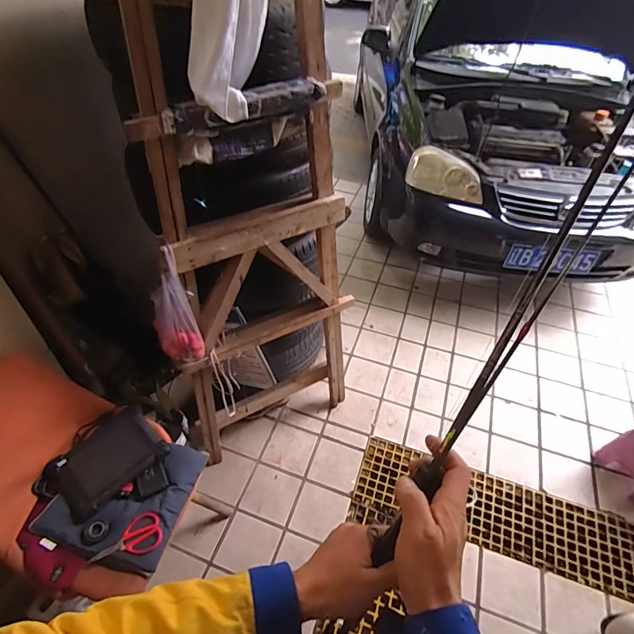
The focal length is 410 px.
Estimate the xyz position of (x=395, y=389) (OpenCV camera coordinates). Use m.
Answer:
(0.384, 0.361, 2.029)

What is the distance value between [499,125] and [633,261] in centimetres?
103.3

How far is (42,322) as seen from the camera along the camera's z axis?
1355mm

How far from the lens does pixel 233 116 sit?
0.96 m

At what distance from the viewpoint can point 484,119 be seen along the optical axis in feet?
7.82

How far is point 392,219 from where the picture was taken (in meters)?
2.60

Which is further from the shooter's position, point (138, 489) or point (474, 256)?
point (474, 256)

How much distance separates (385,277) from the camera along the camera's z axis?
2654mm

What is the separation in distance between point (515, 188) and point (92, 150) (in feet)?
6.10

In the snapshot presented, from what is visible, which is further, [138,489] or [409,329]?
[409,329]

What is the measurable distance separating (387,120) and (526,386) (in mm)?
1797

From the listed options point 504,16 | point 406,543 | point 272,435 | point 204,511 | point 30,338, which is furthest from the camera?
point 504,16

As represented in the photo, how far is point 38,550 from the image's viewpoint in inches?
41.56

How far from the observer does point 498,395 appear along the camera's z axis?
2026mm

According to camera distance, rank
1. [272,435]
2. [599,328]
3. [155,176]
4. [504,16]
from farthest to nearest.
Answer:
[599,328] > [504,16] > [272,435] > [155,176]

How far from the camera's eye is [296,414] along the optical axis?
1922 millimetres

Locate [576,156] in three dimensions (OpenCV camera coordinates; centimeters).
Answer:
(146.3, -90.1, 243.1)

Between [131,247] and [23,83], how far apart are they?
0.66m

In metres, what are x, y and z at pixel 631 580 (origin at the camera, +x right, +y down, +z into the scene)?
(1.110, 0.936, 1.457)

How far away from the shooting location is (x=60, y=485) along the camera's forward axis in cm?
117.1

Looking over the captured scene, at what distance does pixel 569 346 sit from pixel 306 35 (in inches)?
82.41

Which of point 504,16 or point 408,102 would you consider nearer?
point 504,16

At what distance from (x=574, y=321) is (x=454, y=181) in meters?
1.10
